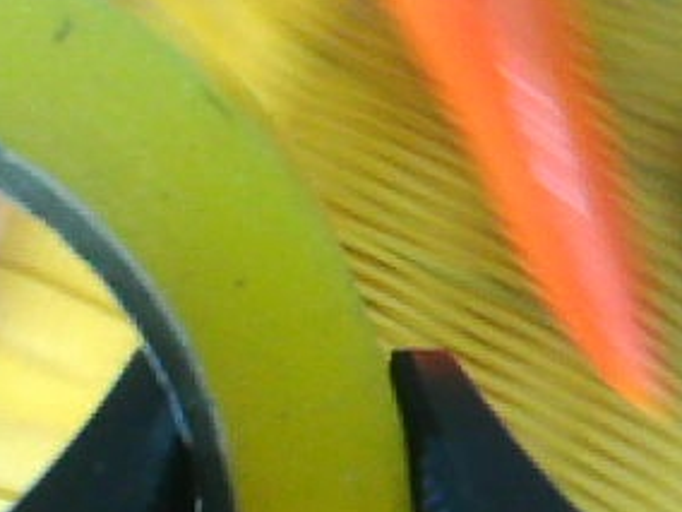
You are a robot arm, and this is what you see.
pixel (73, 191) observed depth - 8.8 cm.
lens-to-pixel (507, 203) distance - 28.0 cm.
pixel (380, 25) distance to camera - 30.6 cm.
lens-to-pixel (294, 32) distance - 30.7 cm.
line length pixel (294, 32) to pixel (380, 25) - 2.3 cm.
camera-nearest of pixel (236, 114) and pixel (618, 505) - Pixel (236, 114).
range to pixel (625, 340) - 28.4 cm.
